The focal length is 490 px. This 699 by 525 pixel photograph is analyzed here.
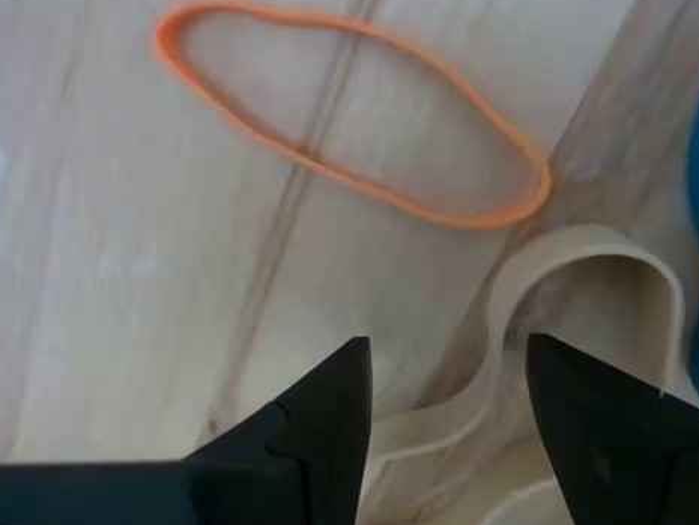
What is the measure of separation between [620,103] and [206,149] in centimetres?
8.4

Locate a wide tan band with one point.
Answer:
(593, 289)

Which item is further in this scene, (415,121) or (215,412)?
(215,412)

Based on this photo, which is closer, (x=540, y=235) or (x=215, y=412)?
(x=540, y=235)

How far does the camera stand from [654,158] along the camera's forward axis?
92mm

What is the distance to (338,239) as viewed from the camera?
0.356ft

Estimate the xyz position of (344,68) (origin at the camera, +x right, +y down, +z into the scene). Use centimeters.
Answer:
(-0.1, -3.8, 9.6)

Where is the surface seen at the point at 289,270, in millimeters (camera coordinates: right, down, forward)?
(-13, 2, 113)

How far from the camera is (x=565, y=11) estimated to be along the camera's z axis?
8.6 centimetres

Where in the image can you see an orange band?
[354,118]

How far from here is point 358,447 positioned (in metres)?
0.09

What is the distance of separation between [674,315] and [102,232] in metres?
0.13

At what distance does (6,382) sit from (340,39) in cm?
12.2

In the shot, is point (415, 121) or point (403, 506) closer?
point (415, 121)

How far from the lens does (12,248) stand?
4.78 inches

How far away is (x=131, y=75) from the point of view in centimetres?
10.3

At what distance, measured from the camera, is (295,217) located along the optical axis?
10.8 centimetres

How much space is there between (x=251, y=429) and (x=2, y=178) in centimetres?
9.0

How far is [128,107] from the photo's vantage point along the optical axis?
105 millimetres
